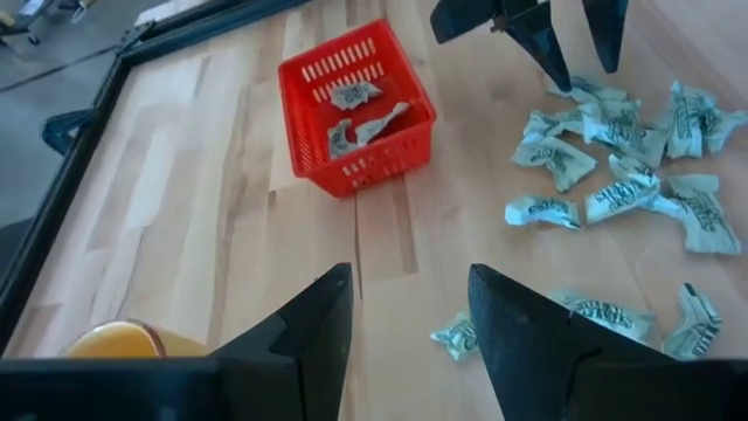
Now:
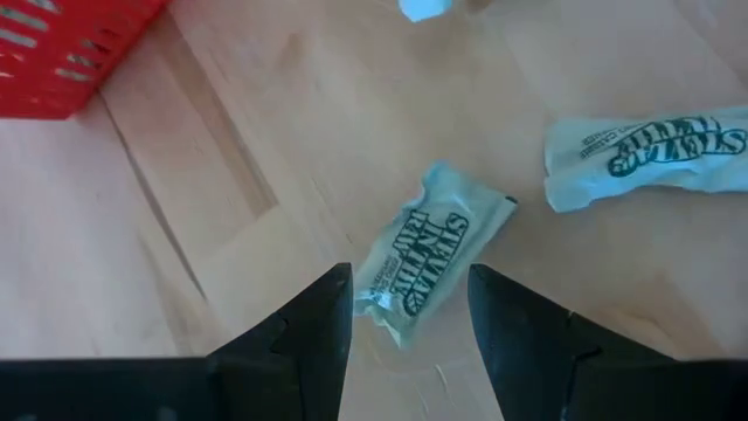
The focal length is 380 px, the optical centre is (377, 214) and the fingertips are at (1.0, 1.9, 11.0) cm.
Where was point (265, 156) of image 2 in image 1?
[421, 250]
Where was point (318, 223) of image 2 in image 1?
[433, 289]
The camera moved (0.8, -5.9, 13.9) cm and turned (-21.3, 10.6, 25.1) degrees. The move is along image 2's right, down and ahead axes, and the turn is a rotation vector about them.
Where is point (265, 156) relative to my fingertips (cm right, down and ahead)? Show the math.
In image 1: (421, 250)
Lens distortion: small
Corrected for the turn = (421, 250) rotated by (21.3, -10.6, -25.1) degrees = (332, 103)
Parallax in x = 332 - 265 = 67 px
Pixels from centre = 332 - 377 = -45 px
Depth = (focal length * move right - pixels from centre * move ahead) / parallax = (380 * 0.8 - (-45) * 13.9) / 67 = (304 - (-625.5)) / 67 = 929.5 / 67 = 13.9 cm
Right of the camera = (x - centre x) * depth / focal length = (265 - 377) * 13.9 / 380 = -4.1 cm
Down from the camera = (y - centre y) * depth / focal length = (156 - 214) * 13.9 / 380 = -2.1 cm
From the fingertips = (right, down, depth) - fingertips = (-4.1, -2.1, 13.9) - (1.0, 1.9, 11.0) = (-5.1, -4.0, 2.9) cm
Is that point where the fingertips would close? no
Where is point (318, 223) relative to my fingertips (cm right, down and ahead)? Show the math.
In image 1: (433, 289)
Lens distortion: small
Corrected for the turn = (433, 289) rotated by (21.3, -10.6, -25.1) degrees = (359, 135)
Parallax in y = 135 - 223 = -88 px
Pixels from centre = 135 - 214 = -79 px
Depth = (focal length * move down - pixels from centre * move ahead) / parallax = (380 * (-5.9) - (-79) * 13.9) / (-88) = (-2242 - (-1098.1)) / (-88) = -1143.9 / (-88) = 13.0 cm
Right of the camera = (x - centre x) * depth / focal length = (318 - 377) * 13.0 / 380 = -2.0 cm
Down from the camera = (y - centre y) * depth / focal length = (223 - 214) * 13.0 / 380 = 0.3 cm
From the fingertips = (right, down, depth) - fingertips = (-2.0, 0.3, 13.0) - (1.0, 1.9, 11.0) = (-3.0, -1.6, 2.0) cm
Is that point where the fingertips would close? no
